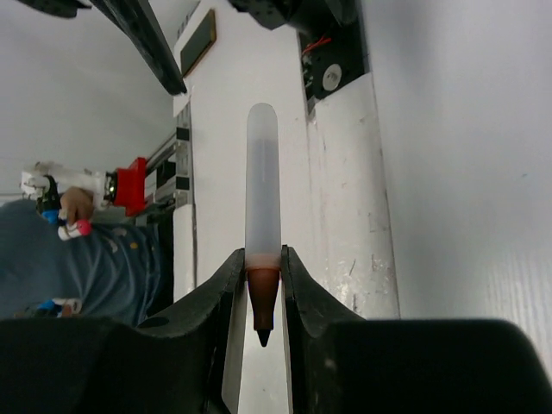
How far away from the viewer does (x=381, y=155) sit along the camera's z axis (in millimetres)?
333

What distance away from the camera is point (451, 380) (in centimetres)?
3.0

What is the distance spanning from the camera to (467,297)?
0.849 feet

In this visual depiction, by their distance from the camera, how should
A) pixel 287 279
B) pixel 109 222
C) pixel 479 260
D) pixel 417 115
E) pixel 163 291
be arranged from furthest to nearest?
1. pixel 109 222
2. pixel 163 291
3. pixel 417 115
4. pixel 479 260
5. pixel 287 279

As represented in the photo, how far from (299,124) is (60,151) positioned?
1326mm

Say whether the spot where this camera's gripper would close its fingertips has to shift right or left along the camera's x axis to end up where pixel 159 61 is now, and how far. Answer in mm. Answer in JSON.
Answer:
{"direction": "left", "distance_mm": 36}

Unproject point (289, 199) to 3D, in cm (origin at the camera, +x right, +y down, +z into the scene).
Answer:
(1.5, -1.3, 45.6)

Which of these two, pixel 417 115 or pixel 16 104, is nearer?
pixel 417 115

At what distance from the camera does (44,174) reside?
2.307 ft

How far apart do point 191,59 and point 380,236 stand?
638 mm

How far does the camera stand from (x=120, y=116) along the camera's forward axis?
1239 millimetres

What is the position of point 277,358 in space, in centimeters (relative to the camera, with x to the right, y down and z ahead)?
(-0.1, 20.2, 46.0)

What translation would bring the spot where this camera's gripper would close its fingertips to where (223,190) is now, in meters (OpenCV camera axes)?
(-0.092, -0.054, 0.464)

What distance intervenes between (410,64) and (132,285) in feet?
3.08

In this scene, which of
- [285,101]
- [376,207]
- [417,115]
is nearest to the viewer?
[417,115]

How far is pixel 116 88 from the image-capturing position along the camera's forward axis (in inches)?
43.55

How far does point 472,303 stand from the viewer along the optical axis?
25.6cm

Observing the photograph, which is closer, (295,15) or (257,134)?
(257,134)

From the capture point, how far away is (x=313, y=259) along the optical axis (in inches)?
16.04

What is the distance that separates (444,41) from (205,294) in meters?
0.30

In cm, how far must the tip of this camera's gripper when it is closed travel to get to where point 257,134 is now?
5.3

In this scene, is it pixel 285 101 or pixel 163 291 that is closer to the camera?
pixel 285 101

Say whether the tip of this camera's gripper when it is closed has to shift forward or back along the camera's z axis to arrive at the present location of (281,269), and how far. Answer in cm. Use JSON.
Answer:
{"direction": "back", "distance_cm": 3.1}

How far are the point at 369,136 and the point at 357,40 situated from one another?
109 mm

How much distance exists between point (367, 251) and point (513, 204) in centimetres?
13.6

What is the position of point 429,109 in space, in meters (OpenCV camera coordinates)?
(0.132, -0.087, 0.294)

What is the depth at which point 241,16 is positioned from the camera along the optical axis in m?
0.60
